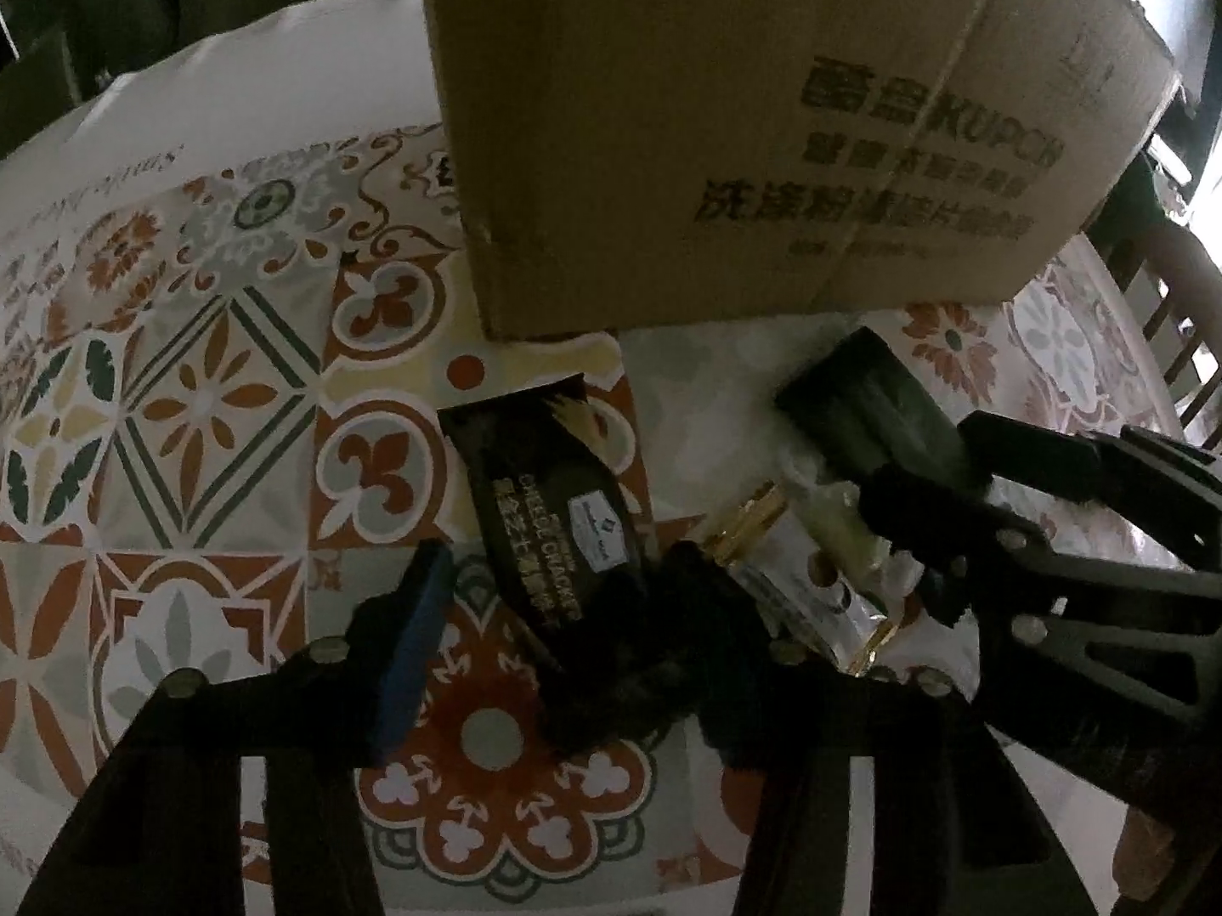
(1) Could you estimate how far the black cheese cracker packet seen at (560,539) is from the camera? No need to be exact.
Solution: About 117 millimeters.
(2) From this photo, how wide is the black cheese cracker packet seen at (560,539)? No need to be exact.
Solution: About 34 millimeters.
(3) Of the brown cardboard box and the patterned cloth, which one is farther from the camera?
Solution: The patterned cloth.
